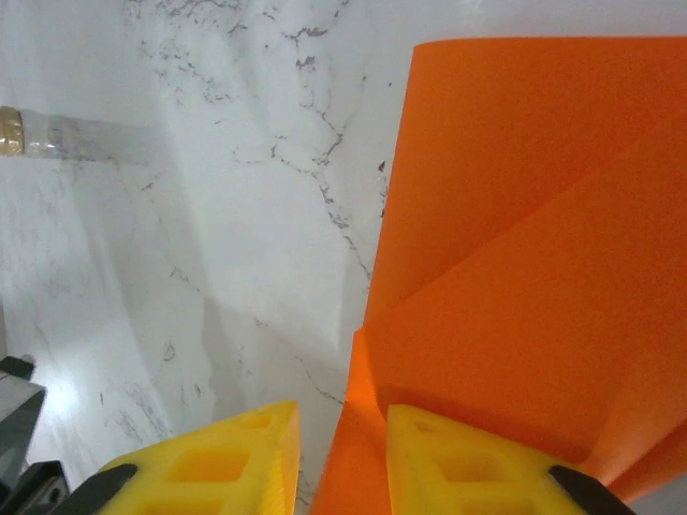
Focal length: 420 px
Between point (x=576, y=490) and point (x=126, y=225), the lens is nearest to point (x=576, y=490).
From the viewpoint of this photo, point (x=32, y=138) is 314 millimetres away.
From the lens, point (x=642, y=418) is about 58 millimetres away.
